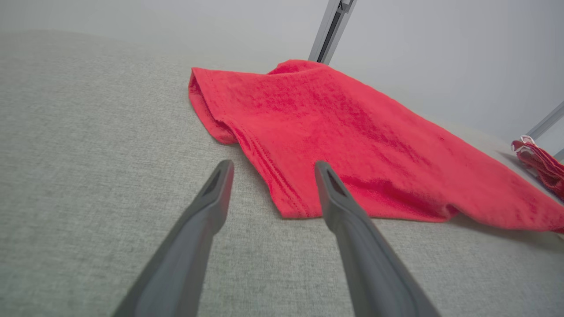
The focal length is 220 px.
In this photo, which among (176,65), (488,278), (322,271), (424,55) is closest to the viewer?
(322,271)

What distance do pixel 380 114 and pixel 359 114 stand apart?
0.91 inches

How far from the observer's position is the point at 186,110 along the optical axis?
0.221 metres

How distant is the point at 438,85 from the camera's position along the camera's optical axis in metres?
0.746

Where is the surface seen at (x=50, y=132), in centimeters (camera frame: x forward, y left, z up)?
(15.8, 17.7, 1.5)

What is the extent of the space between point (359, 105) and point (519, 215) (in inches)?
7.78

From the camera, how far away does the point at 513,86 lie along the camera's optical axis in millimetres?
757

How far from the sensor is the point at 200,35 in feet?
1.957

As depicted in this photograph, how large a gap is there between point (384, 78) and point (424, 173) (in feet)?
2.020

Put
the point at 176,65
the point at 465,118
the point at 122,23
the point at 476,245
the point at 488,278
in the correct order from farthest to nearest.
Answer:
the point at 465,118
the point at 122,23
the point at 176,65
the point at 476,245
the point at 488,278

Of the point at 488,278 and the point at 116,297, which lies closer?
the point at 116,297

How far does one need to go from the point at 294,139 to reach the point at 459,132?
39.1 cm

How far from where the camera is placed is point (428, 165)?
0.699 feet

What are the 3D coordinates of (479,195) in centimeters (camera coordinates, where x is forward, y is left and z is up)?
(20.9, -19.9, -4.3)

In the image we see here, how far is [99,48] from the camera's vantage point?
0.289m

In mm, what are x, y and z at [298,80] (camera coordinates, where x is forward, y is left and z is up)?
(232, -19, 77)

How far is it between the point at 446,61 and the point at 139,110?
0.875 meters

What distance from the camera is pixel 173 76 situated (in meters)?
0.273

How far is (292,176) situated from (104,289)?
5.20 inches

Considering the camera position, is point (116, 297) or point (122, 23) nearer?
point (116, 297)

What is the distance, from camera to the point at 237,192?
164 mm

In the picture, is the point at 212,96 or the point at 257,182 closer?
the point at 257,182

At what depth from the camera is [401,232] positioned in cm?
18.0
